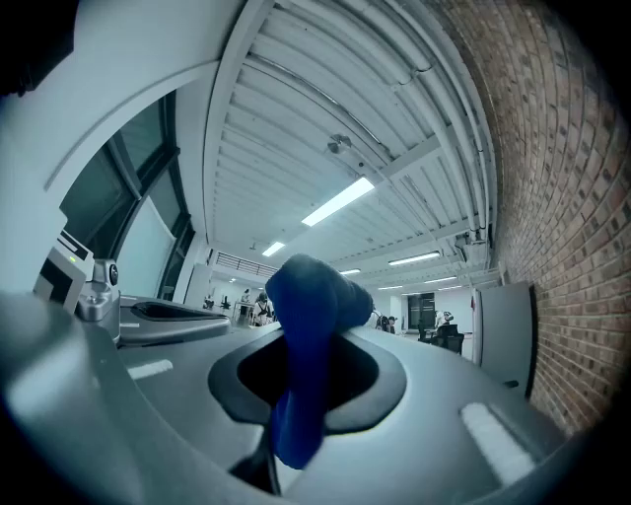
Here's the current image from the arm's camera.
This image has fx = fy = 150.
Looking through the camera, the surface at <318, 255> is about 443 cm away.
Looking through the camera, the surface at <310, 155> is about 149 cm away.
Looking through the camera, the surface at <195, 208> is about 223 cm away.
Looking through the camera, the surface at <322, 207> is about 178 cm away.
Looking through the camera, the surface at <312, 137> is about 130 cm away.
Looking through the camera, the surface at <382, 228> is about 269 cm away.
